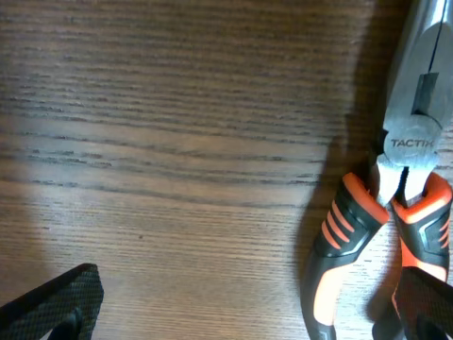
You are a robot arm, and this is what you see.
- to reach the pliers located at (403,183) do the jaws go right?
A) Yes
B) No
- A
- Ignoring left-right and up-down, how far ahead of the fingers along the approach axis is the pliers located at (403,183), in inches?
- 0.6 inches.
